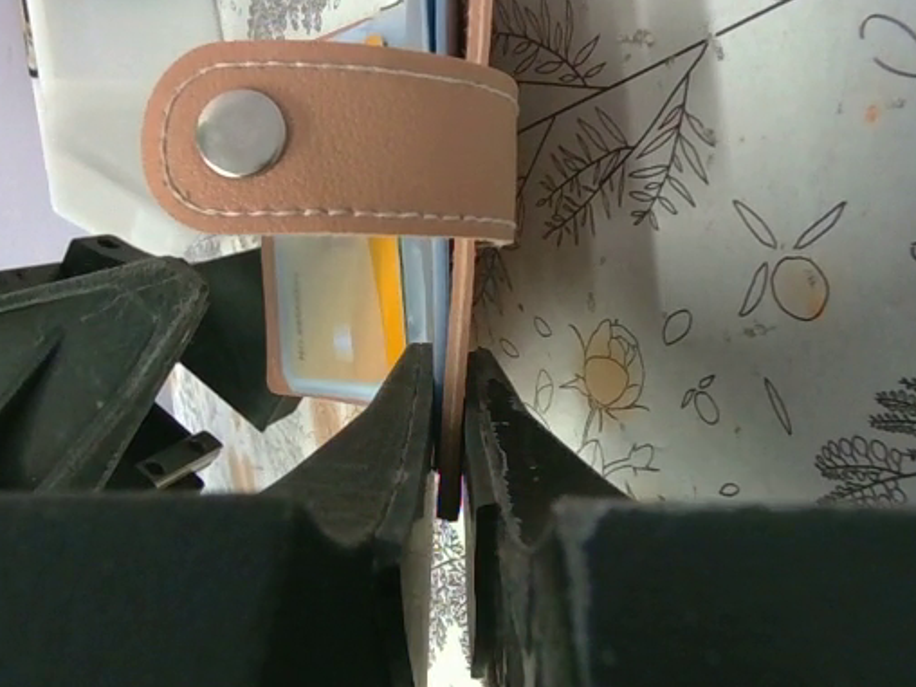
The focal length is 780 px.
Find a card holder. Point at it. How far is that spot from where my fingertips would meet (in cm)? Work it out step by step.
Where the fingertips would meet: at (452, 368), depth ≈ 14.9 cm
Card holder: at (366, 132), depth ≈ 9.2 cm
Ahead = object depth - fingertip depth = 9.2 - 14.9 = -5.7 cm
Right of the fingertips ≈ -1.0 cm
Down from the fingertips ≈ -3.5 cm
Straight-line distance = √(ahead² + right² + down²) = √((-5.7)² + (-1.0)² + (-3.5)²) = 6.8 cm
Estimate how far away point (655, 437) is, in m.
0.140
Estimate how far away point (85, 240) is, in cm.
28.5
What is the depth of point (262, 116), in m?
0.086
